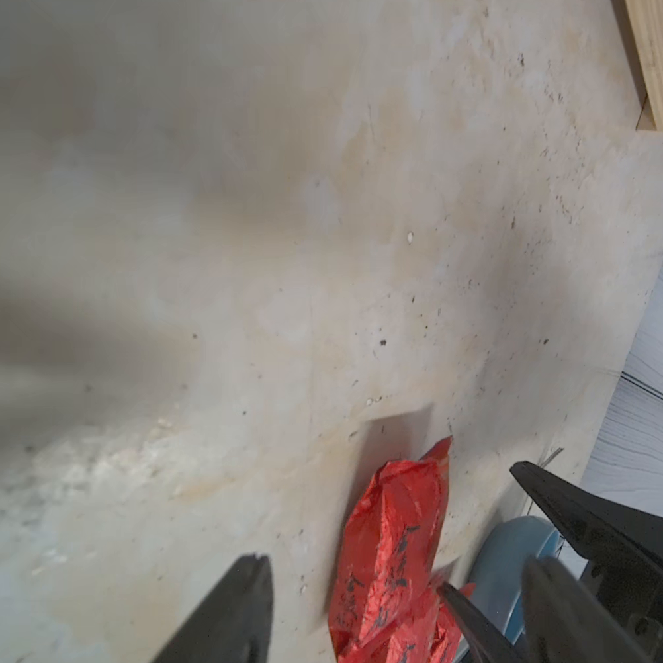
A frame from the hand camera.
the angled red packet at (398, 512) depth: 7 in
